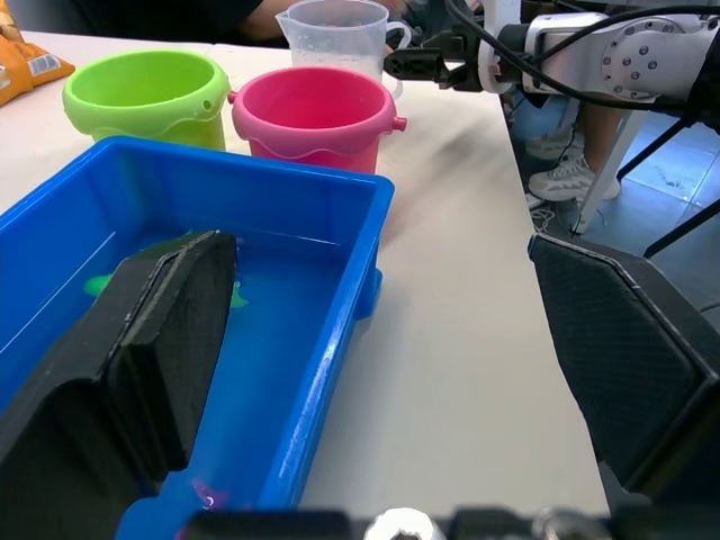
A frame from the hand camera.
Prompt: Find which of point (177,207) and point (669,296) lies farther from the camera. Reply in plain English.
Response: In this photo, of point (177,207) and point (669,296), the more distant one is point (177,207).

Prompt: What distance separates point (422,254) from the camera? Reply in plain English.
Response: Point (422,254) sits 340 millimeters from the camera.

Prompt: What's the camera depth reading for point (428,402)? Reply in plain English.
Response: In this image, the depth of point (428,402) is roughly 255 millimeters.

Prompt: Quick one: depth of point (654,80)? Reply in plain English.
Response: Point (654,80) appears at a camera distance of 312 millimeters.

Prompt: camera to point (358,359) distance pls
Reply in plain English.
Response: Relative to the camera, point (358,359) sits at a depth of 272 millimeters.

